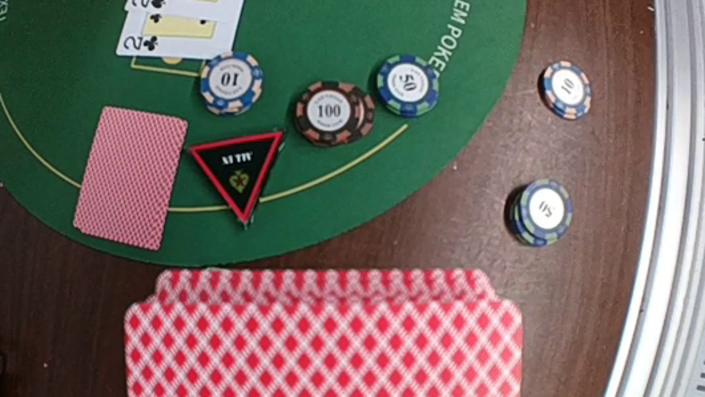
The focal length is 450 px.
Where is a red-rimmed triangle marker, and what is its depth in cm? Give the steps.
Location: (236, 164)
Edge pixels: (215, 188), (282, 139)
Span in pixels = sqrt((282 - 215)^2 + (188 - 139)^2) = 83 px
Real span: about 5.1 cm
Distance = focal length * real span / span in pixels = 450 * 5.1 / 83 = 27.7 cm
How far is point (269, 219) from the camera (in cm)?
28.1
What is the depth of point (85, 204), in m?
0.28
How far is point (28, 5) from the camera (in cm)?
28.7
